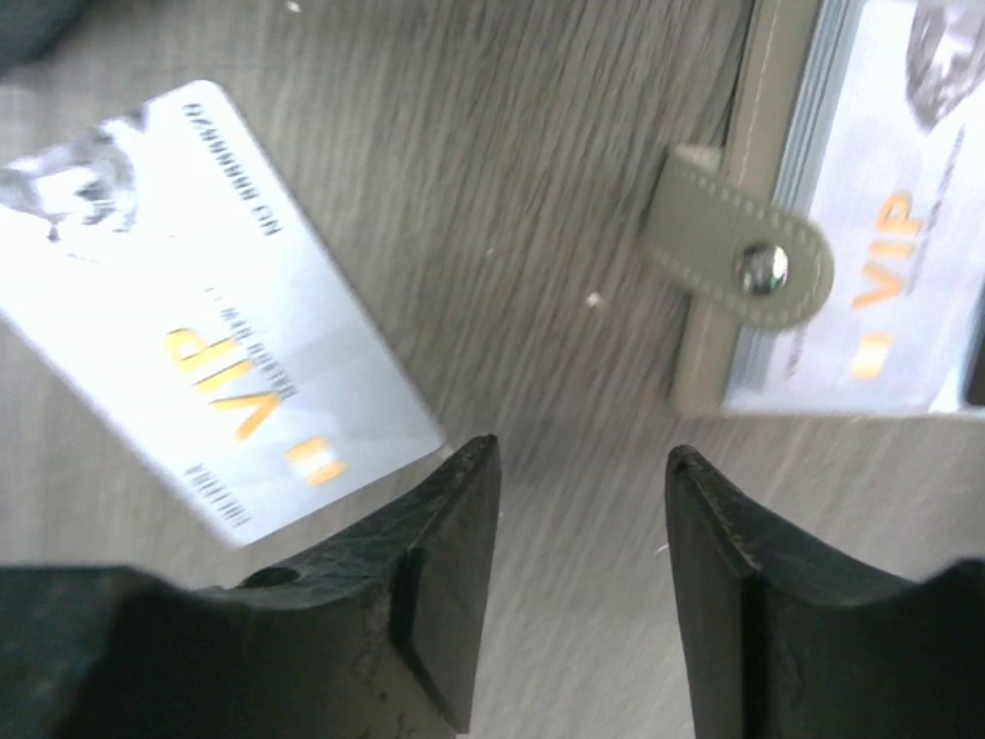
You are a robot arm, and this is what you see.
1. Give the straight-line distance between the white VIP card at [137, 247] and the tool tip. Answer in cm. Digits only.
9.5
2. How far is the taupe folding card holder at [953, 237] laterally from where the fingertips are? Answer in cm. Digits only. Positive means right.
8.7
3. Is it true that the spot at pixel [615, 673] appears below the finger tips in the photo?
yes
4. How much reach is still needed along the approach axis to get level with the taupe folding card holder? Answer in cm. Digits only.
4.2
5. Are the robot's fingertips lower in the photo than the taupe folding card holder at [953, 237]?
yes
